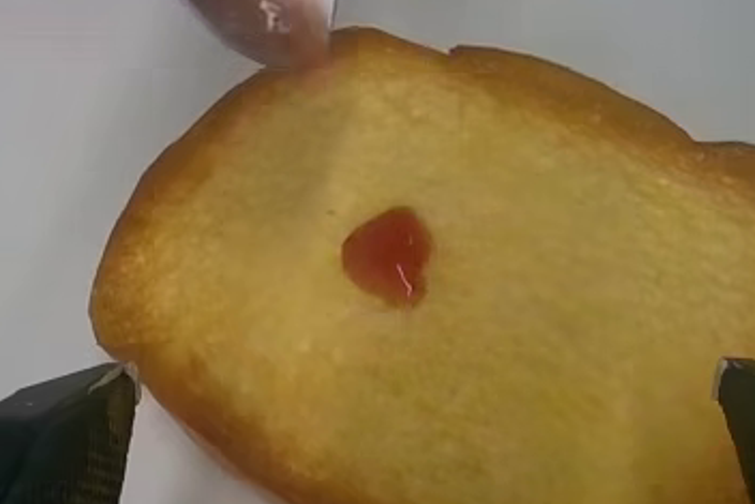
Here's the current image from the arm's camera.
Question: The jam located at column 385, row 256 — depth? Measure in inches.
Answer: Somewhere near 6.4 inches.

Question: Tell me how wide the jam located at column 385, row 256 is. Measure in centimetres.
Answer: 1.7 centimetres

